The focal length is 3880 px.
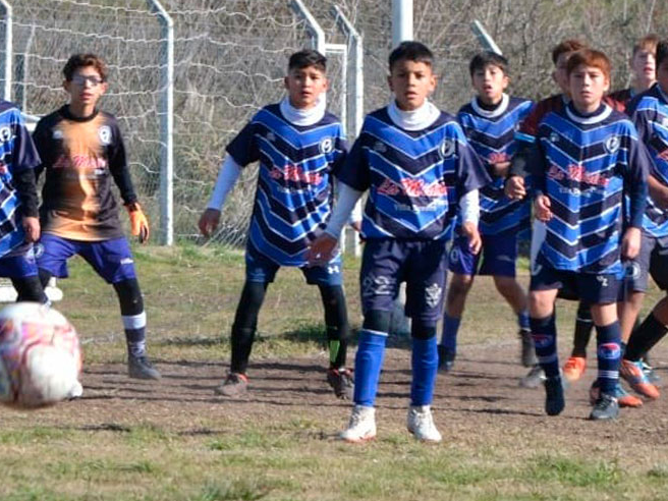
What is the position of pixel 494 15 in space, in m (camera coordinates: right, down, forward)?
(1.93, -2.82, 46.67)

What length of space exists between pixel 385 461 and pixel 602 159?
365 centimetres

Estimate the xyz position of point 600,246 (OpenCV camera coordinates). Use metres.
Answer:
(1.23, -0.02, 17.91)

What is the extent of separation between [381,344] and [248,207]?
18.5 meters

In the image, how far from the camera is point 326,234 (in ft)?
53.0

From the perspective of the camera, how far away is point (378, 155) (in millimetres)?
16304

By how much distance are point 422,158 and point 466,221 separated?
0.33 metres

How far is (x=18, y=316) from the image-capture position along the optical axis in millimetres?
12130

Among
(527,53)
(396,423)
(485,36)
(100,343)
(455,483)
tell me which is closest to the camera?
(455,483)

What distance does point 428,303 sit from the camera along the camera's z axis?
16.0m

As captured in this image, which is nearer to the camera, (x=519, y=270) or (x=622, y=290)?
(x=622, y=290)

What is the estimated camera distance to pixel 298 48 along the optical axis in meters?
28.9

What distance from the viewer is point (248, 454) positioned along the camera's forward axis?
1480cm

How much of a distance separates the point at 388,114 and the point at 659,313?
367cm

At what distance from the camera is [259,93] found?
3071 centimetres

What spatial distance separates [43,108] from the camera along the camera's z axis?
1225 inches

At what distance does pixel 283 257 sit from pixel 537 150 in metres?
1.61

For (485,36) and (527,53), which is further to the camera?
(527,53)

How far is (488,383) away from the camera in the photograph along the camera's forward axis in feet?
66.7

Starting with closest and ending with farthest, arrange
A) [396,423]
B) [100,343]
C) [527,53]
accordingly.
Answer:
[396,423]
[100,343]
[527,53]

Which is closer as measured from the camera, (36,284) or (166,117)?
(36,284)

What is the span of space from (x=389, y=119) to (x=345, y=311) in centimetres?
287

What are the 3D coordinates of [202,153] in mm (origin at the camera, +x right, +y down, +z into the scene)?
(-1170, -863, 34383)
